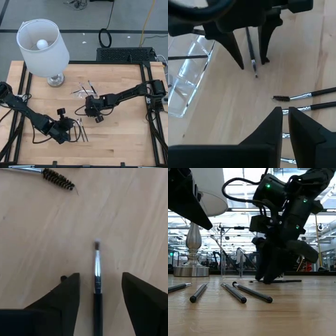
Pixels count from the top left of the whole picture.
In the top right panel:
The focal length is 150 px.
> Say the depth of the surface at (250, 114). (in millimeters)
The estimated depth of the surface at (250, 114) from the camera is 222 millimeters.
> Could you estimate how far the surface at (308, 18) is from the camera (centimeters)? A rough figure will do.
In camera coordinates, the surface at (308, 18) has a depth of 26 centimeters.
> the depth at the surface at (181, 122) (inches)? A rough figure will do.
In this image, the depth of the surface at (181, 122) is roughly 10 inches.
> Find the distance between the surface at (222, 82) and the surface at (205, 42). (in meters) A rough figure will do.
The real-world distance between the surface at (222, 82) and the surface at (205, 42) is approximately 0.11 meters.
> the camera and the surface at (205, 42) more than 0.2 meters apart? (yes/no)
Yes
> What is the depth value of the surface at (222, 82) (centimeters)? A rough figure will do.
The z-distance from the camera to the surface at (222, 82) is 27 centimeters.
